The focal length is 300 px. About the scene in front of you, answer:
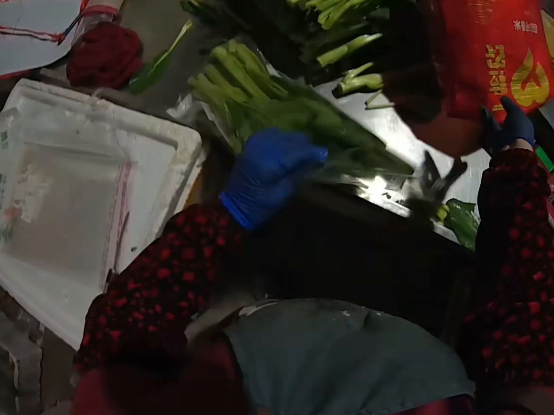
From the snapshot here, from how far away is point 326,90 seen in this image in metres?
0.538

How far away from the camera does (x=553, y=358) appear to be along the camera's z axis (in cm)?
15.5

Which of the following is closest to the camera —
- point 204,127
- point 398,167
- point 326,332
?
point 326,332

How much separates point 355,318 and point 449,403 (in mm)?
150

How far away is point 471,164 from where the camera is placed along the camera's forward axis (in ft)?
1.702

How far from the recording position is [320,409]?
172 mm

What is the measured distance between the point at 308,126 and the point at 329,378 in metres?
0.299

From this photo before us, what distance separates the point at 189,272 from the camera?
308mm

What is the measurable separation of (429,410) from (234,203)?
0.278m

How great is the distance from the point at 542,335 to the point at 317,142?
334 mm

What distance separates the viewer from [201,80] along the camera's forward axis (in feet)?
1.673

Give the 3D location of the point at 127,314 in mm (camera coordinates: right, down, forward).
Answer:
(-156, 107, 271)

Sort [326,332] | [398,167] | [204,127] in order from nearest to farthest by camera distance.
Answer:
[326,332], [398,167], [204,127]

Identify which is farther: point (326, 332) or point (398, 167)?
point (398, 167)

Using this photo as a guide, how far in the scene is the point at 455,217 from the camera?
479 mm

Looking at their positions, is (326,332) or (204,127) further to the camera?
(204,127)

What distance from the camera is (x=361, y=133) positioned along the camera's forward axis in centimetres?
39.9

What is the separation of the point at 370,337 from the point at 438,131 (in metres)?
0.504

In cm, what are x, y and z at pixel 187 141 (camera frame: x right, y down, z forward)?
(-15.1, -11.2, 48.7)

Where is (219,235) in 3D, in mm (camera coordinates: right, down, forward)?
(-63, 30, 326)

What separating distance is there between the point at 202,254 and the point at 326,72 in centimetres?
42.2

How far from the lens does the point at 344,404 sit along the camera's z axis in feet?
0.571
